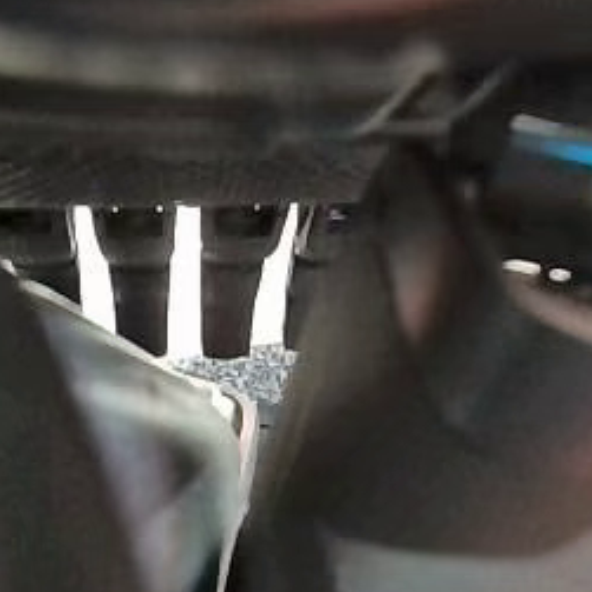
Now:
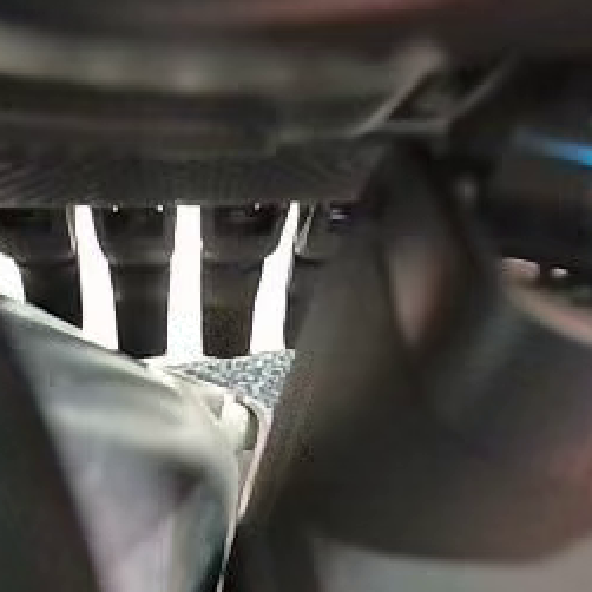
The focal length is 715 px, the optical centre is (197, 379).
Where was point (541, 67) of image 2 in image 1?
on the gripper
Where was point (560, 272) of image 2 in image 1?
on the gripper
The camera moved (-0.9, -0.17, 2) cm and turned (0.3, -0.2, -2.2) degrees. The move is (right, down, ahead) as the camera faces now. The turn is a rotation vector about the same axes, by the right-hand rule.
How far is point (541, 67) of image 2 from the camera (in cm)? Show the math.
Same point in image 1: it moves with the camera, so can't triangulate
Depth by eye ~ 6.0 cm
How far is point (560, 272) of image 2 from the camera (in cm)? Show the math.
Same point in image 1: it moves with the camera, so can't triangulate
Depth by eye ~ 6.1 cm
